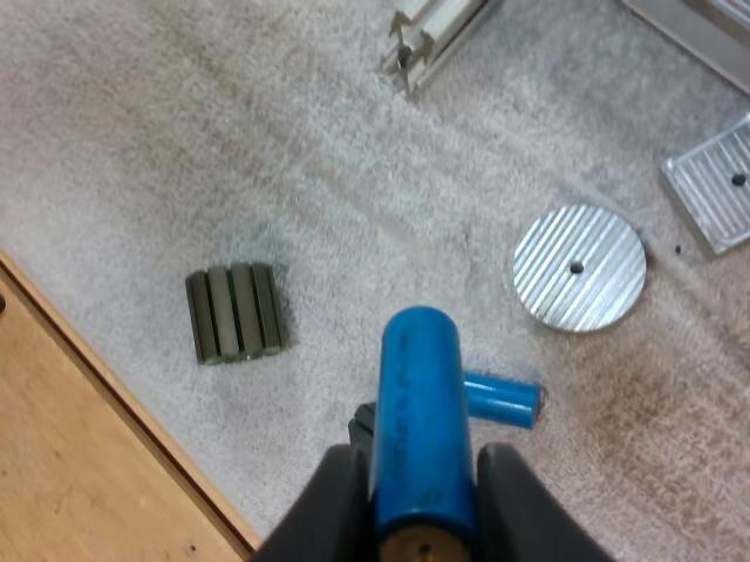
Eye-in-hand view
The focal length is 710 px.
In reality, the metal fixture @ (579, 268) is 4.7 centimeters wide.
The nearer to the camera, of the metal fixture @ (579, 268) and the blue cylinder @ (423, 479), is the blue cylinder.
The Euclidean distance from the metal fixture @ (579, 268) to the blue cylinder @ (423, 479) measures 18.8 centimeters.
